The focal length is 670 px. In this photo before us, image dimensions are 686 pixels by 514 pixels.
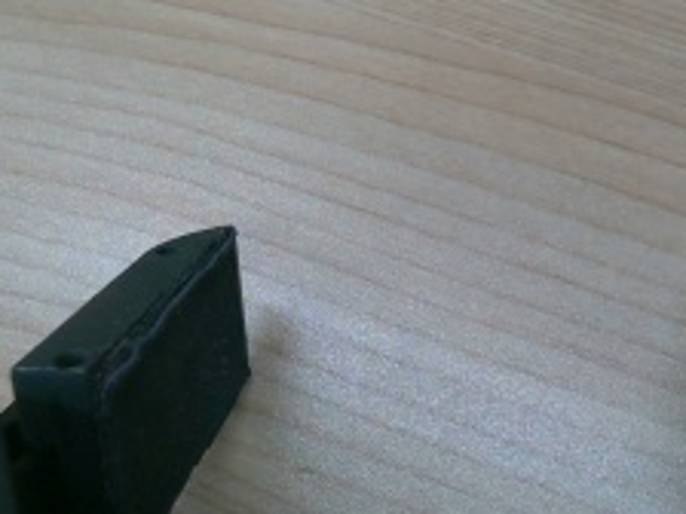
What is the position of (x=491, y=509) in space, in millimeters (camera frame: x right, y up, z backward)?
(22, -36, -95)

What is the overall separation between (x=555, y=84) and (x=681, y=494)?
76 millimetres

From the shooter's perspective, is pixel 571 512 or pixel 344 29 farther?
pixel 344 29

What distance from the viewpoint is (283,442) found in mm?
104

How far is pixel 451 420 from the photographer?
101mm

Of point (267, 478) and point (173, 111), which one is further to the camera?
point (173, 111)

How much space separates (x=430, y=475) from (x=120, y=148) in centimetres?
8.2

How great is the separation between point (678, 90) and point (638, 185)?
24mm

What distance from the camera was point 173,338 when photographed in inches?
2.94

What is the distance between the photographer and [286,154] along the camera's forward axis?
0.125 metres

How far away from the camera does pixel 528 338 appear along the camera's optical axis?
105 millimetres

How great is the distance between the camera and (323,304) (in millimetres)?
112

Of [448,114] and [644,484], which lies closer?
[644,484]

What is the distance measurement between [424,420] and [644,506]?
34 millimetres

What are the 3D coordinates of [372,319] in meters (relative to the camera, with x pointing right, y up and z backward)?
(0.005, -0.010, -0.110)

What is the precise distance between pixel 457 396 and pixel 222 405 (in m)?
0.035

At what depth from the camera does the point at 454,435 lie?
0.100m

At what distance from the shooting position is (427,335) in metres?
0.107

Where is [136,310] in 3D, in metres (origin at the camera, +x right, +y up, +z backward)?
(-0.021, -0.005, -0.072)

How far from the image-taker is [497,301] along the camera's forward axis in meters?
0.108
